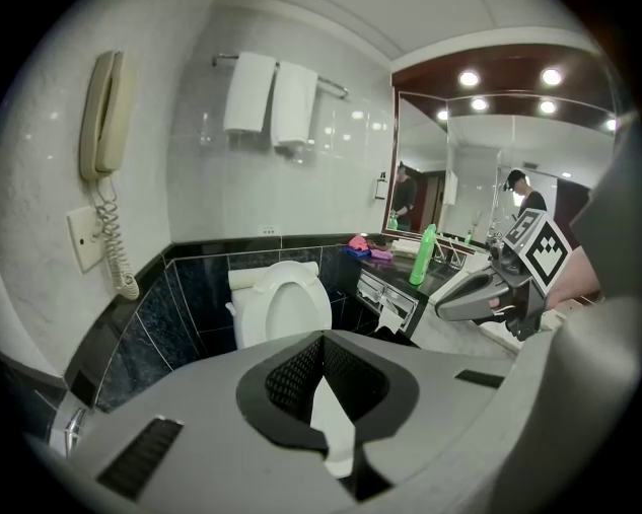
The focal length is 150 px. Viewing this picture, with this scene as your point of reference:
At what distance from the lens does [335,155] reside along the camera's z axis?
673mm

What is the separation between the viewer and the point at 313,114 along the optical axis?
1.790 ft

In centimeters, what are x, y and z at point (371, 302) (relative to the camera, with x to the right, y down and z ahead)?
(25.1, 22.7, 72.1)

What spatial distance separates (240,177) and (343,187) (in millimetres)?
498

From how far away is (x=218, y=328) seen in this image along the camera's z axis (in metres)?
0.67

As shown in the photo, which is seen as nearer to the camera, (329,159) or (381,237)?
(329,159)

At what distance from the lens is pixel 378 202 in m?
0.93

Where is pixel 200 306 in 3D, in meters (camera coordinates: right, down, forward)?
(-0.565, 0.234, 0.592)

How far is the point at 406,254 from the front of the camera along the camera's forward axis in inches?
34.44

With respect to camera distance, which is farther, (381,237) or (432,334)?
(381,237)

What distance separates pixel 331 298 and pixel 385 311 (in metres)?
0.45

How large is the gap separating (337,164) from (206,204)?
0.62 metres

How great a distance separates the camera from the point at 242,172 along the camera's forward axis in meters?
0.51

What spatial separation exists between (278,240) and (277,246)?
29 millimetres

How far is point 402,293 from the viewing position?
1.884ft

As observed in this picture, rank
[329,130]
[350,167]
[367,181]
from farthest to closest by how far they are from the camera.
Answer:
[367,181]
[350,167]
[329,130]

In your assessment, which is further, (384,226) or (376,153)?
(384,226)

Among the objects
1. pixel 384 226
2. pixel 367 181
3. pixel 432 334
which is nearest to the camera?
pixel 432 334

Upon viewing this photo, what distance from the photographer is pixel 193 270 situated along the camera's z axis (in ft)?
1.75

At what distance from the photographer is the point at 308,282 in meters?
0.56

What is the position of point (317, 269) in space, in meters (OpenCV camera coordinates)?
(-0.015, 0.061, 0.763)

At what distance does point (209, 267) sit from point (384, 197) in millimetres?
987

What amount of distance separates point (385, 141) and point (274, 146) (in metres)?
0.71
